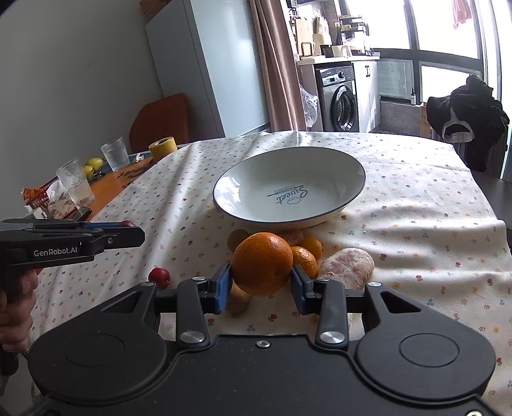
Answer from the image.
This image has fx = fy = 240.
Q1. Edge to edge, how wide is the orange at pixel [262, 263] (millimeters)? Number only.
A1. 34

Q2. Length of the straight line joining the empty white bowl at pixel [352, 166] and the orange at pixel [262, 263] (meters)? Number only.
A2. 0.25

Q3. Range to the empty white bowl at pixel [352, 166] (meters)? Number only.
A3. 0.32

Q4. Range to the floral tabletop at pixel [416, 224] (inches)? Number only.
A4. 9

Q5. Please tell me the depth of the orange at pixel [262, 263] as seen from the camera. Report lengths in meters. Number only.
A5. 0.13

